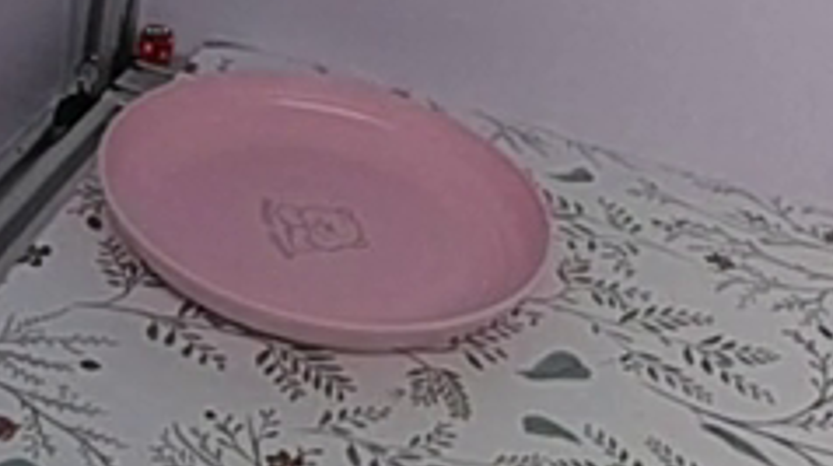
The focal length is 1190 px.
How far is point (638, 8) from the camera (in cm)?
63.1
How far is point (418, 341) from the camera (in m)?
0.45
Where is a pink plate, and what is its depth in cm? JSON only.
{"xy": [323, 208], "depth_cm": 53.3}
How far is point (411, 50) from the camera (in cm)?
66.2
